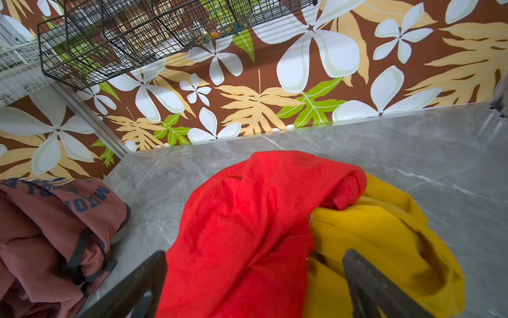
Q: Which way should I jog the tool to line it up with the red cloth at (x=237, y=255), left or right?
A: Hmm, left.
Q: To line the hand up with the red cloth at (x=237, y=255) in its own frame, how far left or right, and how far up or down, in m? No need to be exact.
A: It's 0.01 metres to the left and 0.06 metres down.
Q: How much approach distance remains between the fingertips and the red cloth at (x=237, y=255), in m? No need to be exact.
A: 0.05 metres ahead.
